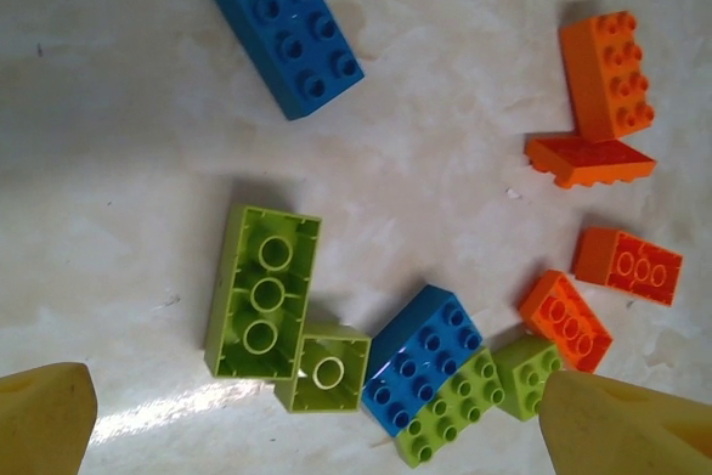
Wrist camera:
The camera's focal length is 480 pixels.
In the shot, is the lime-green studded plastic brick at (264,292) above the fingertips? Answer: yes
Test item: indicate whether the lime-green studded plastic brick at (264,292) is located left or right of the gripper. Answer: left
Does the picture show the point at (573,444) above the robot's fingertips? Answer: no
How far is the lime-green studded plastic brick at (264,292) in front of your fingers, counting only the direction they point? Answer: approx. 8.4 centimetres
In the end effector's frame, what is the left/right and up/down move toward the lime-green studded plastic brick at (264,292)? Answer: left 2.1 centimetres, down 3.5 centimetres
